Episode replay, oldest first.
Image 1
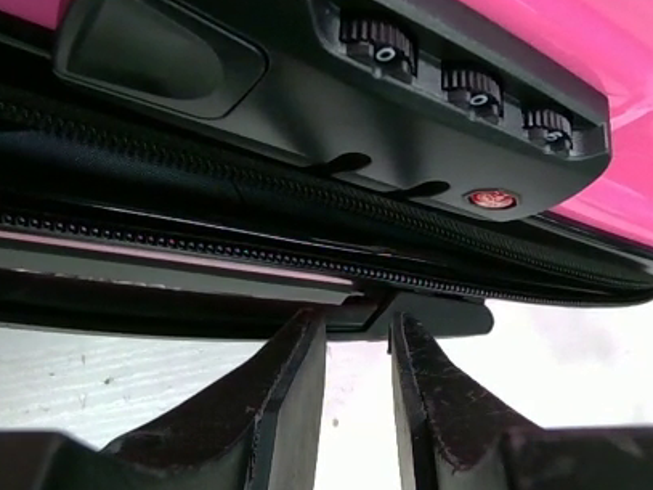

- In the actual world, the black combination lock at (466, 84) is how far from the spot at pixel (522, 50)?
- Approximately 1.3 cm
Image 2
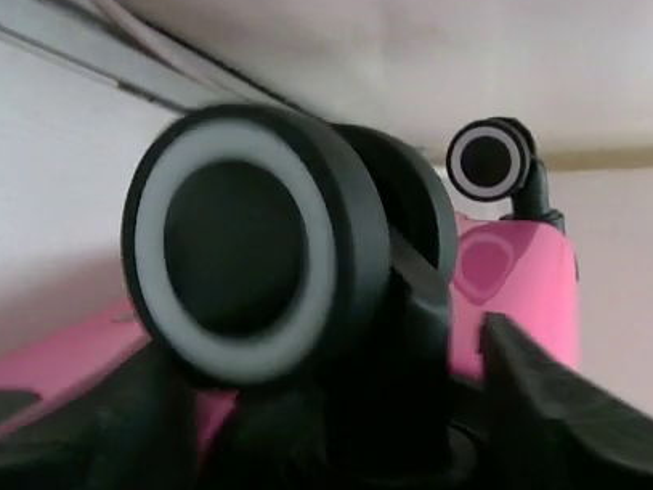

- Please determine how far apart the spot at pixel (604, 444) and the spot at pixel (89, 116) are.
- Approximately 30.1 cm
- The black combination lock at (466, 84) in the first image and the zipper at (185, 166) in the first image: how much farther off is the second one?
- Approximately 3.5 cm
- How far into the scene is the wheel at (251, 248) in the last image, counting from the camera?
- Approximately 9.9 cm
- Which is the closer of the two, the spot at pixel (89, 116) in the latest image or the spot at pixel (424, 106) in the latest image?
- The spot at pixel (89, 116) in the latest image
